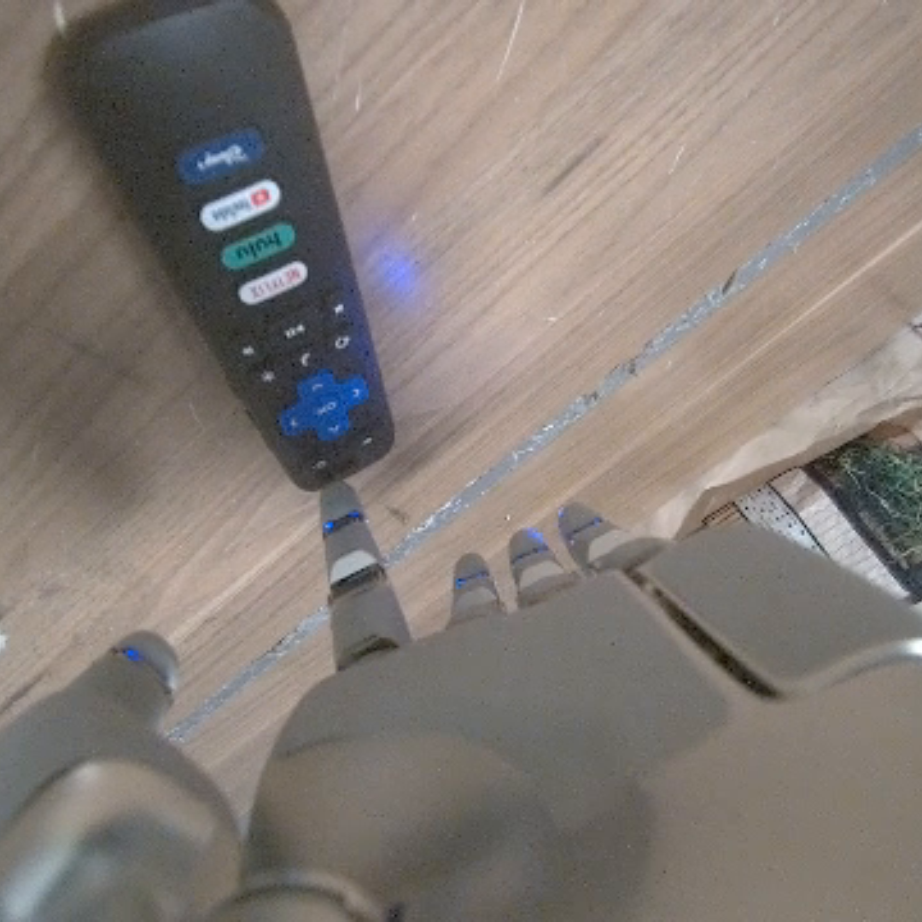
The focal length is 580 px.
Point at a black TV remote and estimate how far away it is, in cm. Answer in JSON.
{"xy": [180, 67], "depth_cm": 9.7}
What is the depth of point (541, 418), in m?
0.289
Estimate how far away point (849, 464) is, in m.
0.462
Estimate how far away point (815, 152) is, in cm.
23.6
